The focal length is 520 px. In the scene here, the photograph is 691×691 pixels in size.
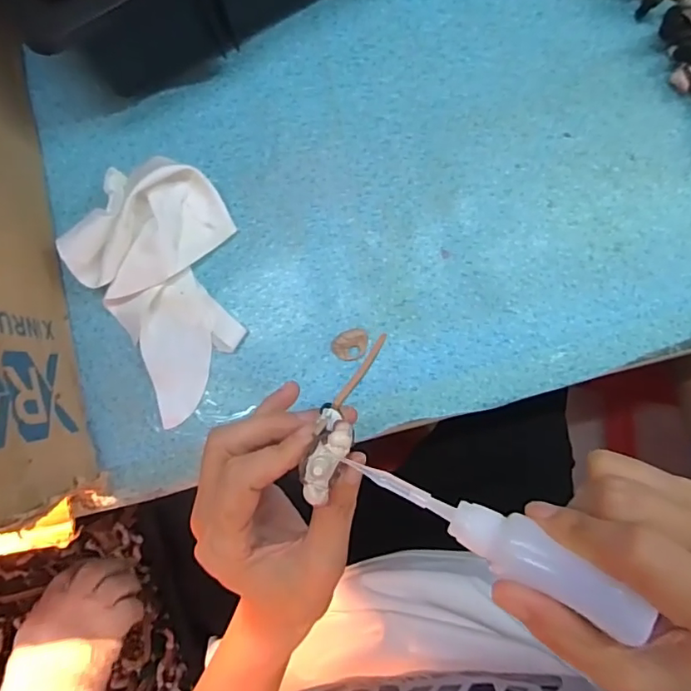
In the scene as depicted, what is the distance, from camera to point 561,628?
16.6 cm

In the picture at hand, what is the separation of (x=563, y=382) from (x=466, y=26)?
0.256 meters

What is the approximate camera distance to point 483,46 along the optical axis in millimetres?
362

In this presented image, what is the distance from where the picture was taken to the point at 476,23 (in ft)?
1.188

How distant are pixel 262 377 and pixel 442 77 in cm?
24.2

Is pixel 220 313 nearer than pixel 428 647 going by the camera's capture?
Yes

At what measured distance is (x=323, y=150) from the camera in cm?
35.8

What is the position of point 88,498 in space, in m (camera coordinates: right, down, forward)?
(-0.171, 0.102, 0.347)

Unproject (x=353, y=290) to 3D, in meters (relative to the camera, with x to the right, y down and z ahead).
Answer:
(0.006, -0.037, 0.354)

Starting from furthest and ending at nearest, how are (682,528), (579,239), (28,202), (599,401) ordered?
1. (599,401)
2. (579,239)
3. (28,202)
4. (682,528)

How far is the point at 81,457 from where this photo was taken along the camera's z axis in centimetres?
31.4

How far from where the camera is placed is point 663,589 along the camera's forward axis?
151 mm

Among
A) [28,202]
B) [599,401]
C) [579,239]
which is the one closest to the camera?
[28,202]

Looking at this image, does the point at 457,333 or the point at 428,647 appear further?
the point at 428,647

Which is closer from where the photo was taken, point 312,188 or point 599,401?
point 312,188

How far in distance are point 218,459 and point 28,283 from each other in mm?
176

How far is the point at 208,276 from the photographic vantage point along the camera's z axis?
353 millimetres

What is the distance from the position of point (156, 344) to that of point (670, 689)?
0.311m

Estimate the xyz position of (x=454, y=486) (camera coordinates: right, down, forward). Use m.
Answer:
(0.123, 0.159, 0.584)

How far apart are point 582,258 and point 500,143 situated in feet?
0.320

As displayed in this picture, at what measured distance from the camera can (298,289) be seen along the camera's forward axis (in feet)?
1.157

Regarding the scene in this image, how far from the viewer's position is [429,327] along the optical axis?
354 millimetres

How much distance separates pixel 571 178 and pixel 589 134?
0.033 m
